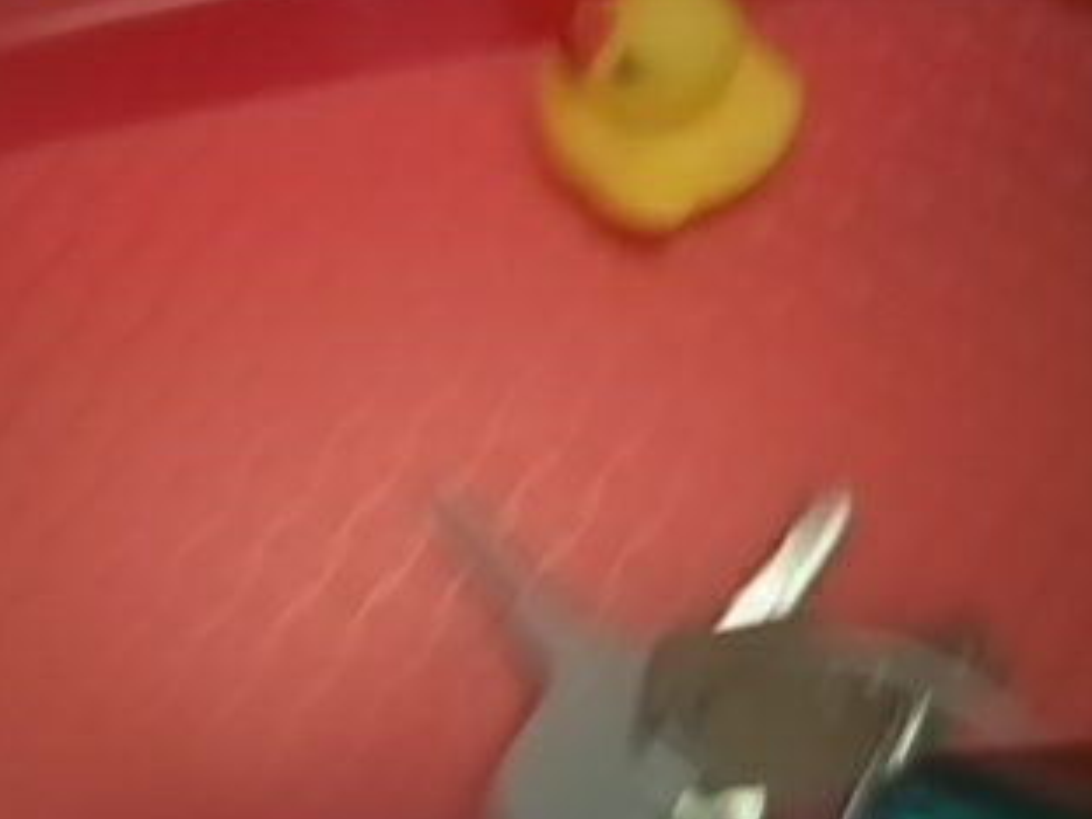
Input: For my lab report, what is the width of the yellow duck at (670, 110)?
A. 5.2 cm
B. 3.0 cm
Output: B
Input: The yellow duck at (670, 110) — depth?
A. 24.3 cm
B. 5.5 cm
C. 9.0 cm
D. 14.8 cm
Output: D
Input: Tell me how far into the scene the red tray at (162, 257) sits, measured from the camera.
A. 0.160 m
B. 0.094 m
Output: A
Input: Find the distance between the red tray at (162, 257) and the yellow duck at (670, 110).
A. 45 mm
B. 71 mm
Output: B
